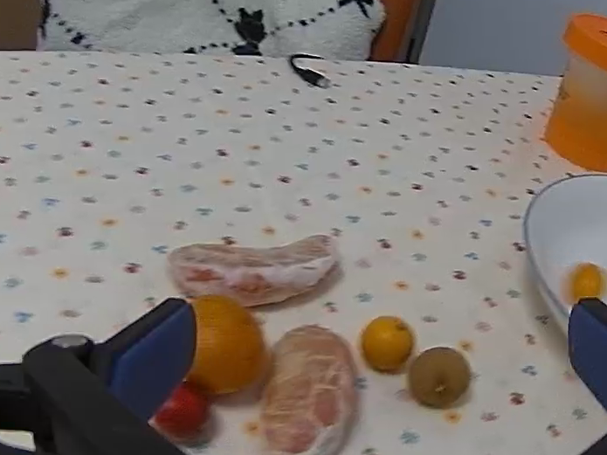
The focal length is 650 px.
Input: Against the small yellow fruit seen at (384,340), is the white plate seen at (583,217) positioned right or left in this shot? Return JSON.
Output: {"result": "right"}
Input: Which direction on screen, down or up, brings the small yellow fruit seen at (384,340) to the white plate seen at (583,217)? Return JSON.
Output: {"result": "up"}
Input: So the gripper opens to 1 cm. Is the small yellow fruit seen at (384,340) narrow enough for it? Return JSON.
Output: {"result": false}
